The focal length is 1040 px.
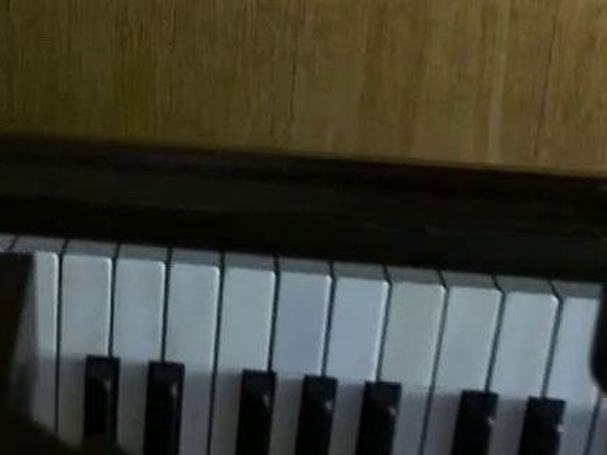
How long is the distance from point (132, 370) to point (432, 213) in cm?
14.9

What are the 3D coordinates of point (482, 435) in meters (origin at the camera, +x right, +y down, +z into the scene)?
(0.075, 0.090, 0.481)

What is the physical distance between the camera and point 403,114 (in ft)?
3.884

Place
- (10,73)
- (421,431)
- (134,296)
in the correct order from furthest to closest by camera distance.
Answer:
(10,73)
(421,431)
(134,296)

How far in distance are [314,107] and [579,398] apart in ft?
2.413

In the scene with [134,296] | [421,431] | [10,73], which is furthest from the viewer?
[10,73]

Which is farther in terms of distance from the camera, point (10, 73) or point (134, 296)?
point (10, 73)

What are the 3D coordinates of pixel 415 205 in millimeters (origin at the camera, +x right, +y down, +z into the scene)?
(48, -10, 480)

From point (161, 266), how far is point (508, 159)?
0.815 m

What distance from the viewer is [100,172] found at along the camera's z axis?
0.479 meters

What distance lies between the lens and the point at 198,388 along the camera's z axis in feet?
1.536

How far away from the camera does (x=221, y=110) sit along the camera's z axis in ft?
3.843

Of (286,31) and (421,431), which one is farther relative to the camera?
(286,31)

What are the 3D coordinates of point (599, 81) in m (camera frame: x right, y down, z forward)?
(0.309, -0.157, 1.183)

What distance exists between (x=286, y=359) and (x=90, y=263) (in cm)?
9.5

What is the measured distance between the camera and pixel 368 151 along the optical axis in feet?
3.919

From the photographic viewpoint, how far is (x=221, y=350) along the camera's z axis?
46.2 centimetres

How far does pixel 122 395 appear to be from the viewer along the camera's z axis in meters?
0.467

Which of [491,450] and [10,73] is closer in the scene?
[491,450]

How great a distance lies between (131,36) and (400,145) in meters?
0.323

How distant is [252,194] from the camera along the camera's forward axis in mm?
472

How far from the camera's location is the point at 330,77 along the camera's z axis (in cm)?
116.5

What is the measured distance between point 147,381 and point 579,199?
0.212 m
